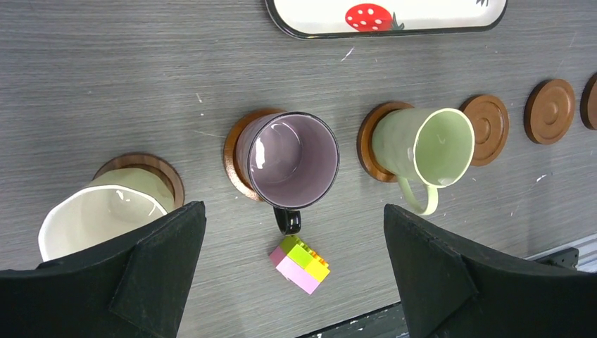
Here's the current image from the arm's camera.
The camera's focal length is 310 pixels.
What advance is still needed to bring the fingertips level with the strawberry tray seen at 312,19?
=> Something like 27.4 centimetres.
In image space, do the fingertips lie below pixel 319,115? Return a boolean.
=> True.
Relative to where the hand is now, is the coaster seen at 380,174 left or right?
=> The answer is right.
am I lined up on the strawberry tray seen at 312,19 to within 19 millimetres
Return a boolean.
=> false
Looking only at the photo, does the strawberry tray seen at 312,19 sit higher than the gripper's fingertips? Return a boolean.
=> True.
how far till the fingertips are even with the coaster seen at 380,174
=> 18.0 centimetres or so.
